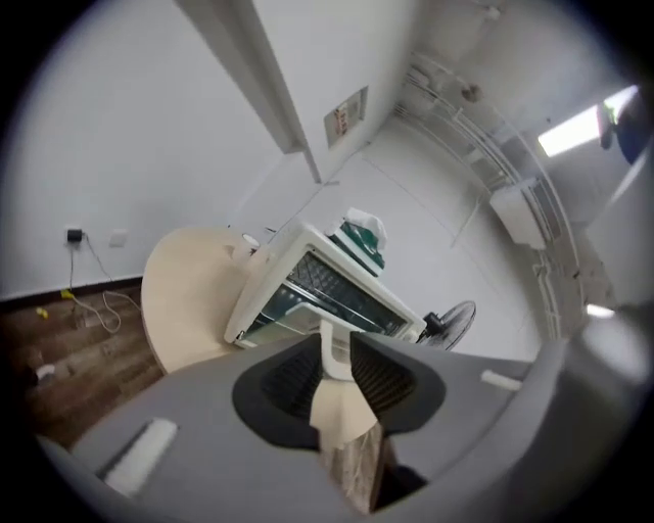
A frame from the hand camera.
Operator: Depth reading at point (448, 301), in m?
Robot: About 1.749 m.
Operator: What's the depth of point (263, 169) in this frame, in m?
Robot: Close to 1.009 m.
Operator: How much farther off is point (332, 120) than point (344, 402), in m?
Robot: About 0.690 m.
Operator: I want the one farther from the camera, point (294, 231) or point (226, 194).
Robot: Point (226, 194) is farther.
